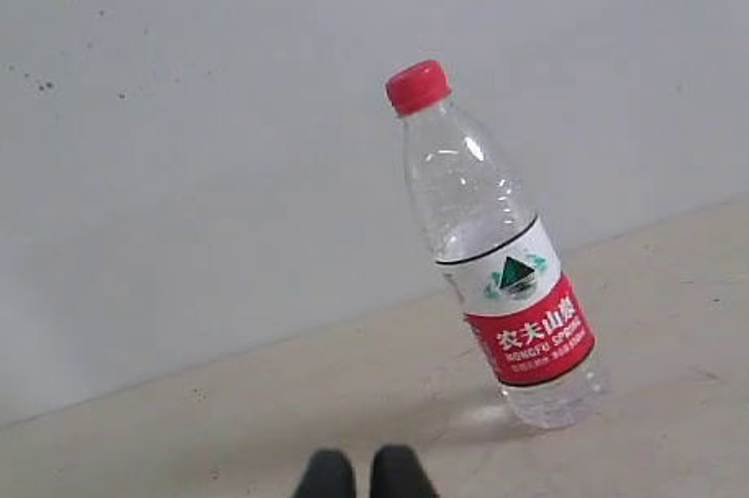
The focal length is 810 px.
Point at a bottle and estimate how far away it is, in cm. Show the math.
Pixel: (476, 215)
Opposite edges: (410, 67), (571, 424)
Apparent size = sqrt((571 - 410)**2 + (424 - 67)**2) = 392 px
Real size ~ 22.7 cm
Depth = focal length * real size / apparent size = 810 * 22.7 / 392 = 46.9 cm
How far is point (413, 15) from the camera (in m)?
0.618
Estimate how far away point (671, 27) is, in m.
0.576
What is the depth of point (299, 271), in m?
0.768
